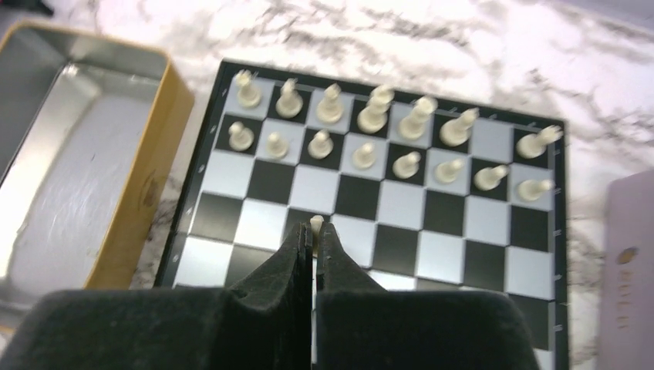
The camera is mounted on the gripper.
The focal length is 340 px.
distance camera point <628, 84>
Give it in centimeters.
It's 29.7 centimeters away.
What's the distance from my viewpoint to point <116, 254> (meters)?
Approximately 0.210 meters.
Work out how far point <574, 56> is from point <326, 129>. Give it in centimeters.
They're about 24.4 centimeters apart.
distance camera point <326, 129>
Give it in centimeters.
Approximately 25.5 centimeters.
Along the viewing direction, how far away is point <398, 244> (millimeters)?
Its depth is about 234 millimeters.
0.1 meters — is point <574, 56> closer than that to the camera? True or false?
False.
